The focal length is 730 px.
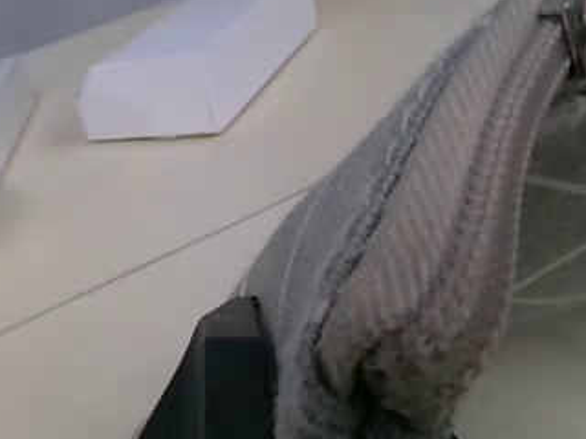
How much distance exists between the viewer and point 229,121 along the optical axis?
1.225 ft

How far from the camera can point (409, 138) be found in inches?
2.55

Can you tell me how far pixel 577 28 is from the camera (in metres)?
0.07

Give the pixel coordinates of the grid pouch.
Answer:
(480,246)

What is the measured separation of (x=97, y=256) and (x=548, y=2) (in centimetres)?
24.5

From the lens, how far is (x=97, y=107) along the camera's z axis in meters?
0.38

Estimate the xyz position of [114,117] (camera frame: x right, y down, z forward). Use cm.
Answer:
(-9.5, -5.4, 37.8)

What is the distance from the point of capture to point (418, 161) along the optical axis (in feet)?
0.20

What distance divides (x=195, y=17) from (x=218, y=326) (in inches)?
14.02

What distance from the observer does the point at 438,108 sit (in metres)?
0.07

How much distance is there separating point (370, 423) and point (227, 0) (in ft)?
1.30

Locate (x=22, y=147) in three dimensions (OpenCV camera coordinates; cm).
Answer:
(-15.6, -4.2, 40.7)

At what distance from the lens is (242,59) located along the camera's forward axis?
38.8 cm

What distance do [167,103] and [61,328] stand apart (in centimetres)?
15.2

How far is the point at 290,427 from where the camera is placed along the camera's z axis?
61mm
